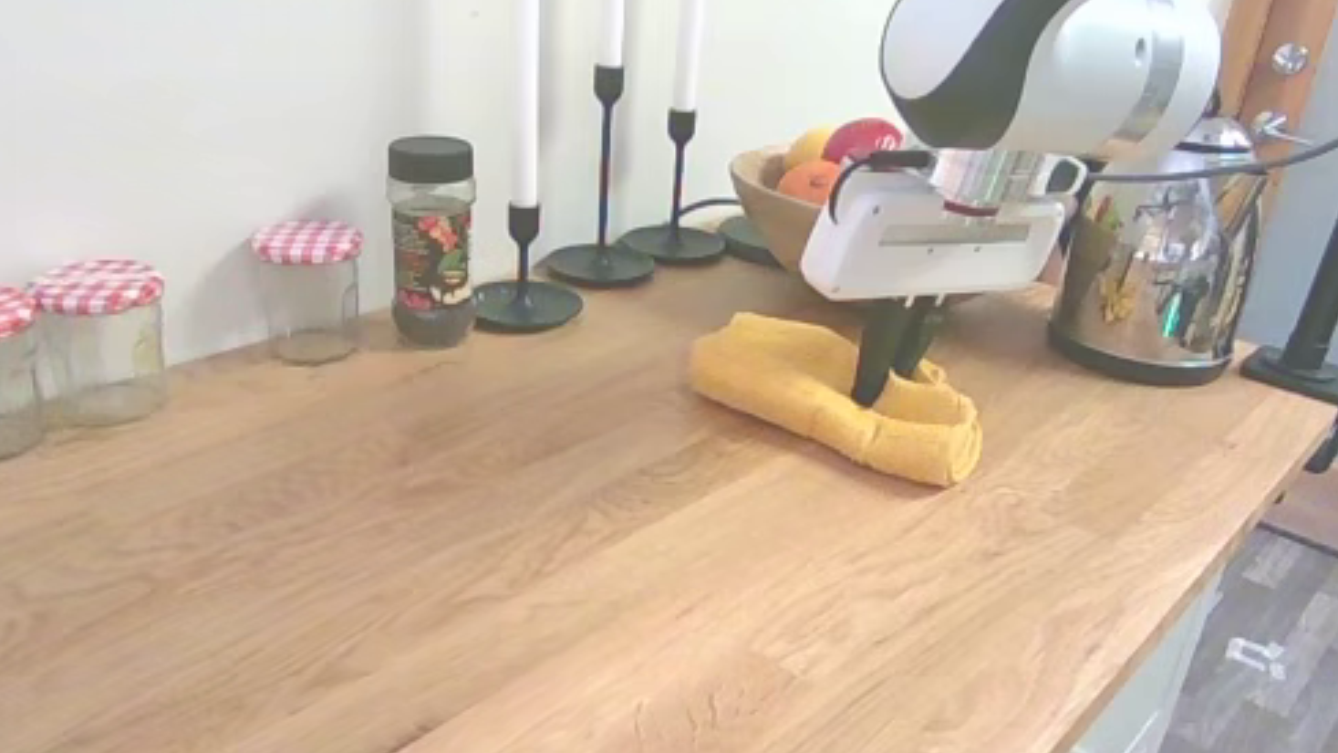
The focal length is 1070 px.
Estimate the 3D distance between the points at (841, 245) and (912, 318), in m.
0.111
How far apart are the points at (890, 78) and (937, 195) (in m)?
0.142
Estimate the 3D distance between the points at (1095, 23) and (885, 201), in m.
0.163
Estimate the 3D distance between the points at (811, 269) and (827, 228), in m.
0.029
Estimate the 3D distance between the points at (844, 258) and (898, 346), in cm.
11.4
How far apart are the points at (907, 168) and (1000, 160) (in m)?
0.054
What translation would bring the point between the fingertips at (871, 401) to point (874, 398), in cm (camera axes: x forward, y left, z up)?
-1.6, 0.2, 0.2
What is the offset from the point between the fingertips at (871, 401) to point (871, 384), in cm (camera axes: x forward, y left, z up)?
-1.7, 0.5, 1.2
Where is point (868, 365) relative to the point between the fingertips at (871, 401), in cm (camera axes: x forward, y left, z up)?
-1.9, 0.7, 2.6
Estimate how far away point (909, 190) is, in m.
0.666
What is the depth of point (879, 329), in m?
0.747
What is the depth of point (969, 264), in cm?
72.5
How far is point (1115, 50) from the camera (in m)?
0.527
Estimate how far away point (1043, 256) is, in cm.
75.4
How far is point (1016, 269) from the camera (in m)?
0.752
